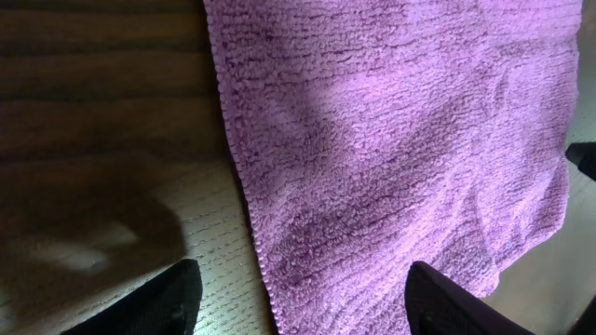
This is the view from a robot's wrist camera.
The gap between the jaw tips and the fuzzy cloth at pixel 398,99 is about 9.3 cm.
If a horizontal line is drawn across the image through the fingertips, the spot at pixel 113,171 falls above it.
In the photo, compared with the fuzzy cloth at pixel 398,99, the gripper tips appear lower.
